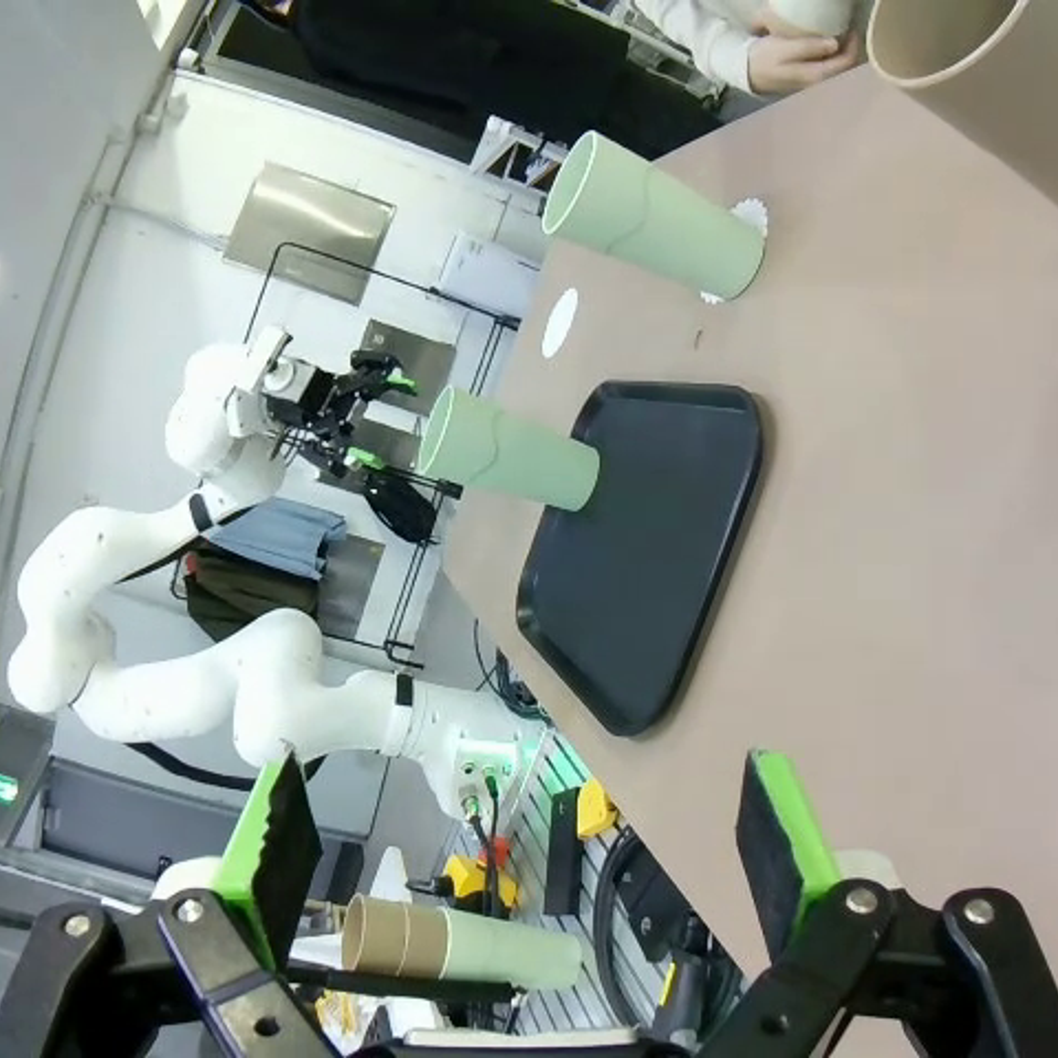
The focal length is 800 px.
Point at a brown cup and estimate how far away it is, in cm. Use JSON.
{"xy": [1034, 122], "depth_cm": 19.4}
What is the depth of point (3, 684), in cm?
409.6
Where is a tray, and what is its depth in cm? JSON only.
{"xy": [649, 554], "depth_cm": 61.6}
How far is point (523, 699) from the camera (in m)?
1.073
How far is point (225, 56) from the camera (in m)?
3.664
